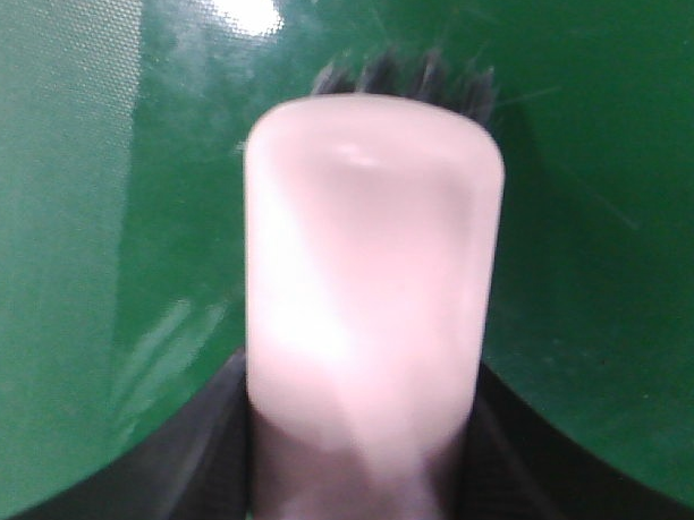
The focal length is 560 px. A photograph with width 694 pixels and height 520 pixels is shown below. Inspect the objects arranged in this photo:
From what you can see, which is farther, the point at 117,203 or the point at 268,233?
the point at 117,203

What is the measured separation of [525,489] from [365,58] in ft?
0.348

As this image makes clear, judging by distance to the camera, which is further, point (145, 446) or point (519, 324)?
point (519, 324)

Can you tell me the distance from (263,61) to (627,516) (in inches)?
4.97

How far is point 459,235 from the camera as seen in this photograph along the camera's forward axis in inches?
3.67

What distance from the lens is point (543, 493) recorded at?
0.071 metres

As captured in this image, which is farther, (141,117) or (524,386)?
(524,386)

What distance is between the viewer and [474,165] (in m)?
0.091

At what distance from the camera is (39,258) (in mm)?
176

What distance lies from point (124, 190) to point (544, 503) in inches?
5.50

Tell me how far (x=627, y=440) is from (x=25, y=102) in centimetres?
21.1

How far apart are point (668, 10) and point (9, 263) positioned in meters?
0.199

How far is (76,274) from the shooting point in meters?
0.178

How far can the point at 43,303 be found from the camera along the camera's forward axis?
18.3 centimetres

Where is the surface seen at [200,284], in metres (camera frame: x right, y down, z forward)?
(-0.046, 0.008, 0.176)

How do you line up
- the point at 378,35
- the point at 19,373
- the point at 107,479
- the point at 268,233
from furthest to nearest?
1. the point at 19,373
2. the point at 378,35
3. the point at 268,233
4. the point at 107,479

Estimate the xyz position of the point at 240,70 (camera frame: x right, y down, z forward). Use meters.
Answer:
(-0.028, -0.050, 0.147)

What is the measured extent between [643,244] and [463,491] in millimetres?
94

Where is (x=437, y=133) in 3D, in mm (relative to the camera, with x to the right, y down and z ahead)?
(15, -21, 91)

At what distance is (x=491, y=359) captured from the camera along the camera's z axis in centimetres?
17.9

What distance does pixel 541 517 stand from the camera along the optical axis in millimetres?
72

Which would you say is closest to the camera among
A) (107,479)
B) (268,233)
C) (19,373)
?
(107,479)

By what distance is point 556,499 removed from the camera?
0.226 ft
